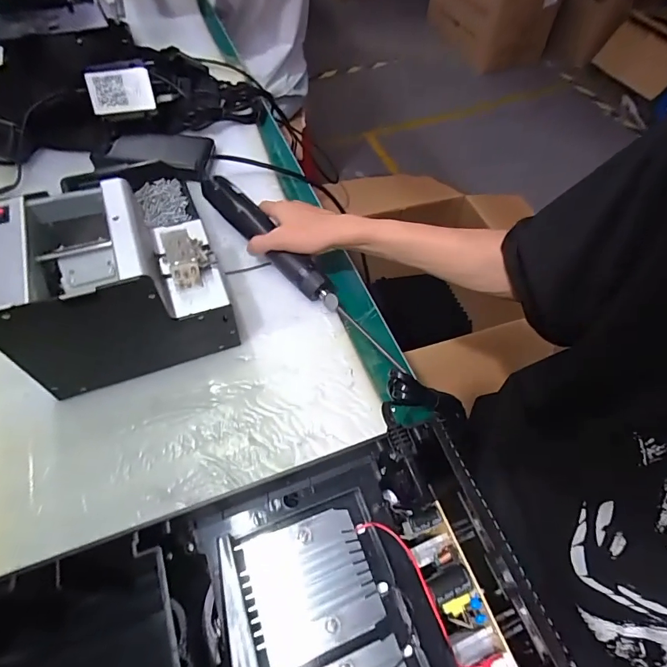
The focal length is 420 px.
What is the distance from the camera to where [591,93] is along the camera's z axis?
1972 mm

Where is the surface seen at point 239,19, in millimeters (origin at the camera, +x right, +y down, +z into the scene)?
(-228, -765, 1027)

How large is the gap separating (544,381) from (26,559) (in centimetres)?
45.7

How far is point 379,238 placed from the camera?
0.447 metres

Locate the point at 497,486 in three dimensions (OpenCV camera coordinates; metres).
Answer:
(0.166, 0.155, 0.424)

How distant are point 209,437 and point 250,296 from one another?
167 mm

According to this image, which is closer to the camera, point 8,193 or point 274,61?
point 8,193

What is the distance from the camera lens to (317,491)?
29.0 cm

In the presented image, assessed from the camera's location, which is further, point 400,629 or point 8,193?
point 8,193

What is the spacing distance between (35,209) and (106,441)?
8.52 inches

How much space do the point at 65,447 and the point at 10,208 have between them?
213mm

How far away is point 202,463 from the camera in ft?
1.288

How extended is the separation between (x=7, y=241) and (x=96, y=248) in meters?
0.061

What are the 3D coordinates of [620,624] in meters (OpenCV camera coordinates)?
(0.210, 0.213, 0.305)

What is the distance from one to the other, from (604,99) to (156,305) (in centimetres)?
244.6

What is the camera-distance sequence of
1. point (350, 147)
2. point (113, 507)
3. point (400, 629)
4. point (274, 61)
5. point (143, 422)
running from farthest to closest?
point (350, 147) > point (274, 61) > point (143, 422) > point (113, 507) > point (400, 629)

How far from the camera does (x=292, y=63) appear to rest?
1.066 meters

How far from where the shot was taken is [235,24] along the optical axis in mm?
1039

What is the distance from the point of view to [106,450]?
39.4 centimetres

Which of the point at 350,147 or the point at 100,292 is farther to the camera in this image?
the point at 350,147

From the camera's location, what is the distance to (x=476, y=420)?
1.471 ft

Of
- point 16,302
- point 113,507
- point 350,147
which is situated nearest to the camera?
point 16,302

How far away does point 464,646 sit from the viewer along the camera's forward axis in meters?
0.264
